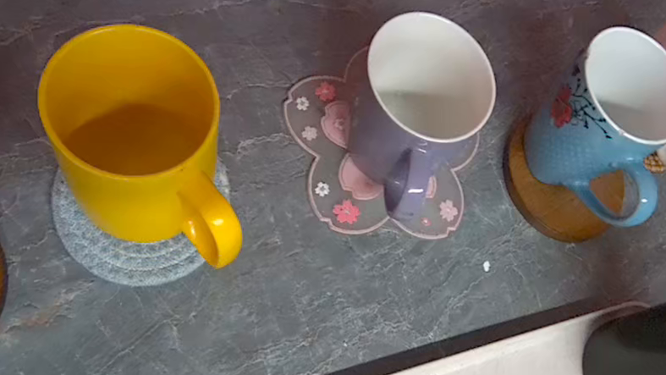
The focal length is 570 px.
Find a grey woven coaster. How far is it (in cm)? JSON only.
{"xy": [142, 264], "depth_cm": 35.1}
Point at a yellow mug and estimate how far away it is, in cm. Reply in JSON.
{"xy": [125, 88], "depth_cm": 33.0}
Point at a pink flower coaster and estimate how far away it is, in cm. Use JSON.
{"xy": [345, 197], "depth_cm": 41.3}
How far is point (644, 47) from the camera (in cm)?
39.9
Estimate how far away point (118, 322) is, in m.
0.343
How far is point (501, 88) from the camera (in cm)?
49.2
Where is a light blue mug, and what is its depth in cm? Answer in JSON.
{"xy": [594, 102], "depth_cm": 36.2}
